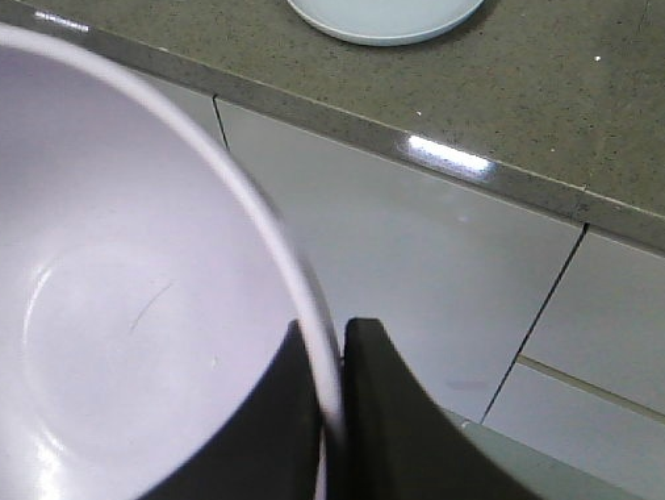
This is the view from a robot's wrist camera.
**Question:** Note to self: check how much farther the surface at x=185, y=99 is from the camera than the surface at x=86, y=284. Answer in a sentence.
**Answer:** I'd say 54.1 cm.

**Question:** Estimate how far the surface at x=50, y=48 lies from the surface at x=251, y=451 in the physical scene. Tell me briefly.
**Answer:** Around 8.2 cm.

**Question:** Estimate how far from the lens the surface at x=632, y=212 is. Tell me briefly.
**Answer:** 52.5 cm or so.

